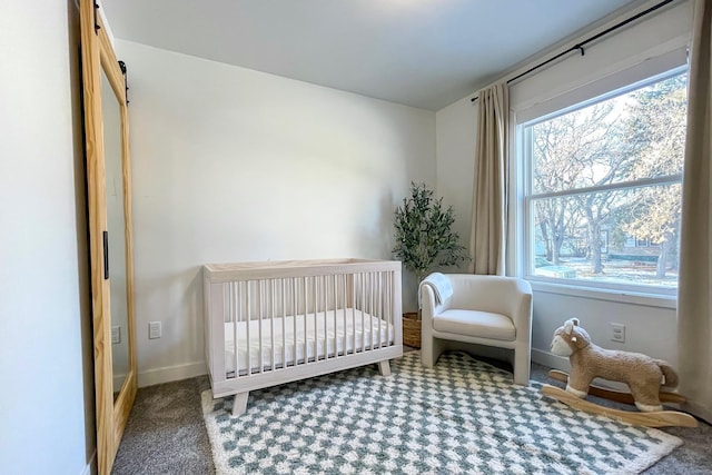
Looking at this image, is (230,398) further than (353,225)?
No

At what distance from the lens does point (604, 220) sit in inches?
87.5

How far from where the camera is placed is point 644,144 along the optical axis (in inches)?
79.0

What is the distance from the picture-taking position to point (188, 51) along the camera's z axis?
227 cm

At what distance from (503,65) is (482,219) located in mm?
1286

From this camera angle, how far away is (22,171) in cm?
89

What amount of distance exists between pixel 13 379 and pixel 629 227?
119 inches

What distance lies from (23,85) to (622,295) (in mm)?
3044

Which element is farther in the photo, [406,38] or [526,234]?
[526,234]

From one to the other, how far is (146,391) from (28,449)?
1.38 m

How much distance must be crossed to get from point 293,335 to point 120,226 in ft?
4.01

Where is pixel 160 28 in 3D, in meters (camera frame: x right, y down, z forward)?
(-1.26, -1.35, 2.02)

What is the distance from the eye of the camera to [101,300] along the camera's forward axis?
1.29 meters

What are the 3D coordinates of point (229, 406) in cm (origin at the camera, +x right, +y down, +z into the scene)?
(-75, 100, 184)

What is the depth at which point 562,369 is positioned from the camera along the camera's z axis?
2.33m

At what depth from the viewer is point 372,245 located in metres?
3.12

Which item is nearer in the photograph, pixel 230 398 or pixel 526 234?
pixel 230 398

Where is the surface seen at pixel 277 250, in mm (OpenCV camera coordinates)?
(-662, 113, 2629)

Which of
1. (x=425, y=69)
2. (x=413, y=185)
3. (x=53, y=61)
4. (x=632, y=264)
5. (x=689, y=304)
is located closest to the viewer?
(x=53, y=61)

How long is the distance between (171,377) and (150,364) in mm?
172

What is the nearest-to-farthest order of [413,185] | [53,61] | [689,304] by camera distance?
[53,61]
[689,304]
[413,185]

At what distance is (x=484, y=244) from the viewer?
277 centimetres

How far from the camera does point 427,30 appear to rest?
210 cm
